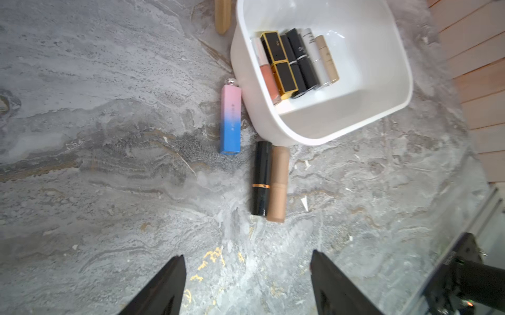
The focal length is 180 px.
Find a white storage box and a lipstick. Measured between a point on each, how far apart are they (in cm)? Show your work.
White storage box: at (372, 90), depth ≈ 27.8 cm
Lipstick: at (263, 146), depth ≈ 20.0 cm
Difference in the image plane ≈ 19.9 cm
Depth difference = 27.8 - 20.0 = 7.8 cm
Distance = √(difference in the image plane² + depth difference²) = √(19.9² + 7.8²) = 21.4 cm
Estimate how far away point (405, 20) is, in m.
0.39
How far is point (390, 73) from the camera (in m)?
0.26
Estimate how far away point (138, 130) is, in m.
0.17
